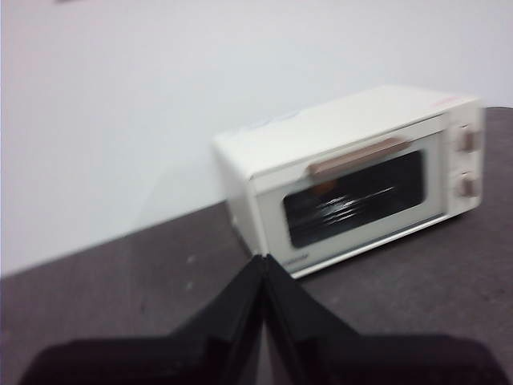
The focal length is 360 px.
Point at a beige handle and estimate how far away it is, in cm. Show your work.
Location: (393, 144)
Edge pixels: (309, 173), (407, 140)
Apparent size = sqrt((407 - 309)^2 + (173 - 140)^2) = 103 px
Physical size ≈ 14.2 cm
Depth = focal length * physical size / apparent size = 360 * 14.2 / 103 = 49.6 cm
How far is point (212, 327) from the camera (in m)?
0.08
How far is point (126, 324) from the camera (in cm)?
52.9
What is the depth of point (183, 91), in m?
0.73
